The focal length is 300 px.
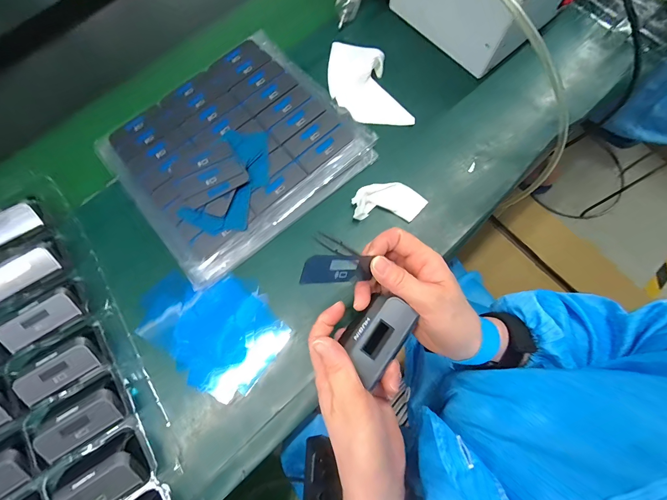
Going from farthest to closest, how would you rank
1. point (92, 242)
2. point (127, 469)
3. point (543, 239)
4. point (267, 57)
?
1. point (543, 239)
2. point (267, 57)
3. point (92, 242)
4. point (127, 469)

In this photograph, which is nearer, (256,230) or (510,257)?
(256,230)

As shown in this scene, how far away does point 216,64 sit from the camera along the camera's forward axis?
39.2 cm

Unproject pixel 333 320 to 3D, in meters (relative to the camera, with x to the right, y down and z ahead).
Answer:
(0.000, 0.062, 0.260)

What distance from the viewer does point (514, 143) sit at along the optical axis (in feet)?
1.204

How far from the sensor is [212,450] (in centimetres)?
29.4

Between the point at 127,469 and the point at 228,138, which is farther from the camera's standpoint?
the point at 228,138

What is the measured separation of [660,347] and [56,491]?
51.3cm

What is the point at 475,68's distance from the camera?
391mm

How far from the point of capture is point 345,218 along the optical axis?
345mm

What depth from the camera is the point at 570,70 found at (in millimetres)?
408

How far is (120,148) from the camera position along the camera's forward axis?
14.39 inches

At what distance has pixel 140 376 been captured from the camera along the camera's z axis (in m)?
0.308

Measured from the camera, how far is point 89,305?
0.318 m

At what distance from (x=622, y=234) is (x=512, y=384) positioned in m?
1.483

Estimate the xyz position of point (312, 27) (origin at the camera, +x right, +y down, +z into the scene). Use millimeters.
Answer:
(-31, -322, 432)

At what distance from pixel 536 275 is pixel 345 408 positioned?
766 millimetres

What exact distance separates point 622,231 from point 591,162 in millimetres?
376

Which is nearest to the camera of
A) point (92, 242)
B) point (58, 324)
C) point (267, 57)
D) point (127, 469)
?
point (127, 469)

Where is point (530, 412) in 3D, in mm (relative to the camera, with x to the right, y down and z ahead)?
(140, 116, 212)

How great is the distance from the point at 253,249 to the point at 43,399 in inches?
9.75

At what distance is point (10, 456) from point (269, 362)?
0.243m

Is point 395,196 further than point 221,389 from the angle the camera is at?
Yes
